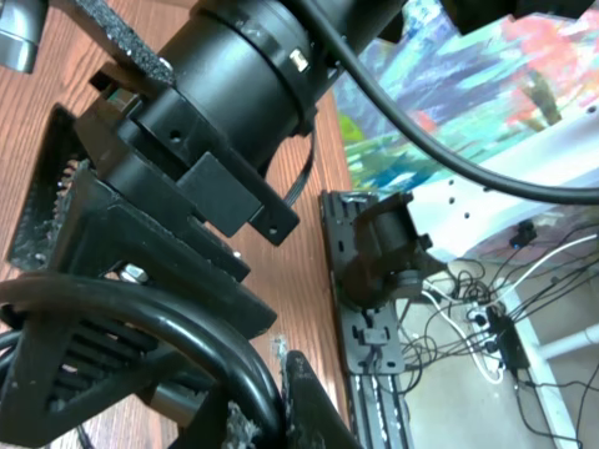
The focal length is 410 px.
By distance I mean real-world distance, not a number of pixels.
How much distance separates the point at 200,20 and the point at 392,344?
41.5 cm

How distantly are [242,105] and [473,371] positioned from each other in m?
1.67

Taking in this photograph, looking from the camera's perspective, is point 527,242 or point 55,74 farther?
point 527,242

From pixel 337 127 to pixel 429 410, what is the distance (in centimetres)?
113.9

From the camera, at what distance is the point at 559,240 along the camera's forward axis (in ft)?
5.27

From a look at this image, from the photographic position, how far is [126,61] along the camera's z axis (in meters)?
0.12

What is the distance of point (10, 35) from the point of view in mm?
106

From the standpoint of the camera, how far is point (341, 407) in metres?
0.44

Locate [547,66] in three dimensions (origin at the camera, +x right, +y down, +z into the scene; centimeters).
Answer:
(57.6, -36.8, 96.9)

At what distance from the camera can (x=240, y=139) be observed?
141 mm

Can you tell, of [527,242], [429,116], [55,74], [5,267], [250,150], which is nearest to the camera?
[250,150]

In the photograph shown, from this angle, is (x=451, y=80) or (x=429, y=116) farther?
(x=429, y=116)

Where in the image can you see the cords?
(127,306)

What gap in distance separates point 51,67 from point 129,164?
61.2 cm

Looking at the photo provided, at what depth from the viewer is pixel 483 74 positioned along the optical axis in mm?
967

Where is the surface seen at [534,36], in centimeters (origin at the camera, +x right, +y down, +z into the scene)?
(50.7, -40.5, 89.7)

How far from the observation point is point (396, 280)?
1.219 feet

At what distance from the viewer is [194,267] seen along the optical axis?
0.10 m
